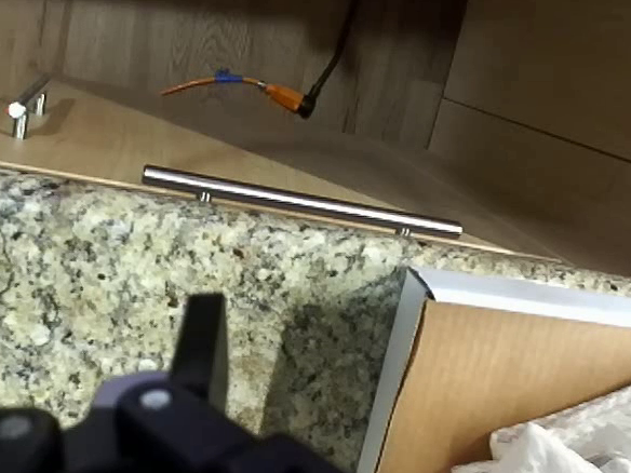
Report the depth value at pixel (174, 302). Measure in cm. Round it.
Approximately 40 cm.
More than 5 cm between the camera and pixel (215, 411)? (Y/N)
Y.
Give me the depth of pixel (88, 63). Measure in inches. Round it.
Approximately 45 in.
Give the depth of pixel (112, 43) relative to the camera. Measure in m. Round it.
Approximately 1.15 m.
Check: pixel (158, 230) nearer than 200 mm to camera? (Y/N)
N.
